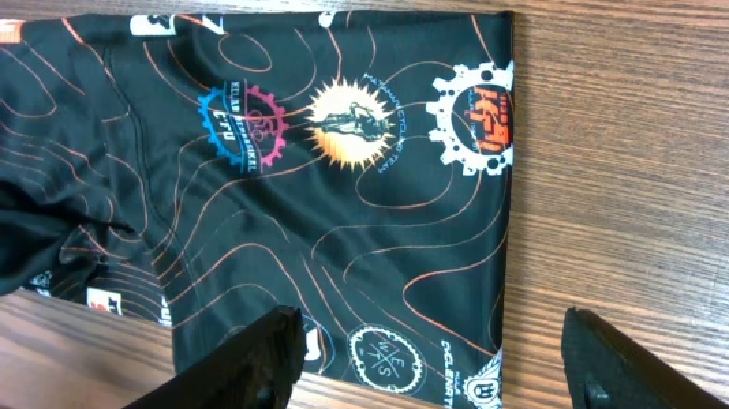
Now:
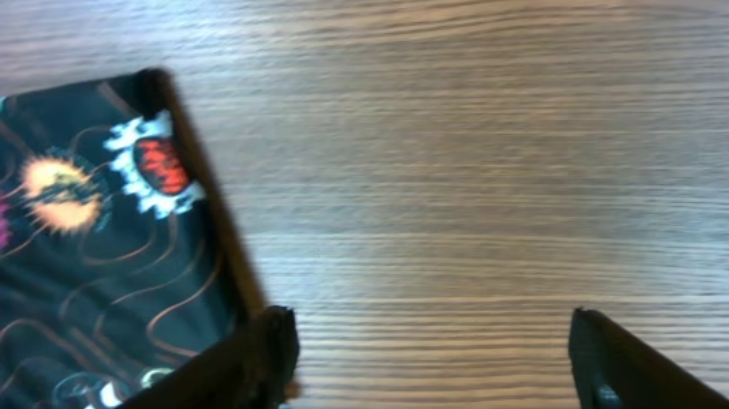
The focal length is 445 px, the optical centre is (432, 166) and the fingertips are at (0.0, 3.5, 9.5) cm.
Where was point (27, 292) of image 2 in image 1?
[280, 217]
